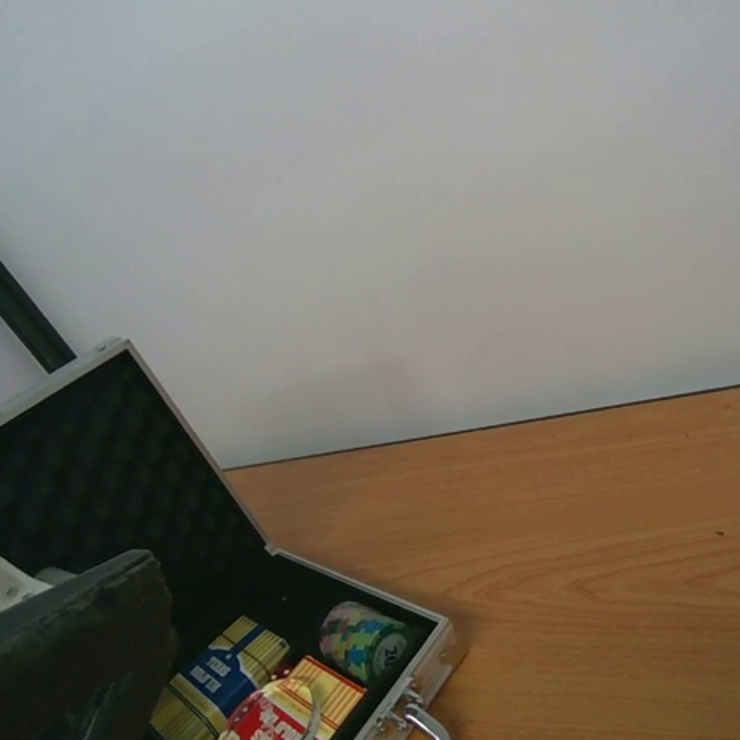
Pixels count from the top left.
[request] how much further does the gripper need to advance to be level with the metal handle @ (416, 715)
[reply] 14.4 centimetres
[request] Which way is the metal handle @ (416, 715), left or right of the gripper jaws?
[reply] left
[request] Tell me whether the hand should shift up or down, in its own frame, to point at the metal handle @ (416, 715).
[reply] down
